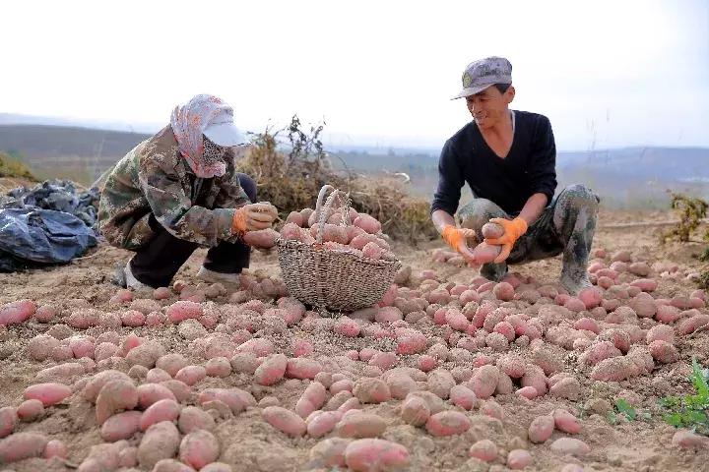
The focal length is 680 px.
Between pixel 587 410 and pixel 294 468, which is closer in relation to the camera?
pixel 294 468

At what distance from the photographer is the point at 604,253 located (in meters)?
4.78

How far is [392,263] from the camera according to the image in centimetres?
289

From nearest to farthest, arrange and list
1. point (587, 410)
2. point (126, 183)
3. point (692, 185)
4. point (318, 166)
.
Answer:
point (587, 410)
point (126, 183)
point (318, 166)
point (692, 185)

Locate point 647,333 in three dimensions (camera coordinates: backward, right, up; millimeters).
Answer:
(-2809, 1203, -402)

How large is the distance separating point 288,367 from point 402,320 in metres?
0.83

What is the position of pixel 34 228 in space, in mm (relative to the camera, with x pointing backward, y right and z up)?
(-3889, -1816, 42)

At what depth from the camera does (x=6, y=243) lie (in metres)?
3.73

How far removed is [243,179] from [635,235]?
3895mm

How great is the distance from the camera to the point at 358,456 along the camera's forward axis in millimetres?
1610

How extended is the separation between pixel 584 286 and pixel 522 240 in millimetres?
405

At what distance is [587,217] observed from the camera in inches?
137

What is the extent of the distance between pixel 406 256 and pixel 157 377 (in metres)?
3.07

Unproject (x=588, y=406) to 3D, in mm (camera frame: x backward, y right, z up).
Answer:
(-2184, 746, -545)

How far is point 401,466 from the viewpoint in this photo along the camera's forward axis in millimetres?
1645

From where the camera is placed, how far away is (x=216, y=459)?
1.67 meters

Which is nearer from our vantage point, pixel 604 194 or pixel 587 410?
pixel 587 410

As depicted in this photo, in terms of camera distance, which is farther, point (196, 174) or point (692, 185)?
point (692, 185)

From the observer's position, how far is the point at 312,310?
9.57ft

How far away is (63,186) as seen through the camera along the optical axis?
511cm

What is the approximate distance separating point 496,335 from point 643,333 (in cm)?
65

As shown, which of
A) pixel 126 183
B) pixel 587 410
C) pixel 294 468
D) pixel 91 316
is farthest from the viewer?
pixel 126 183

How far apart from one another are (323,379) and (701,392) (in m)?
1.12
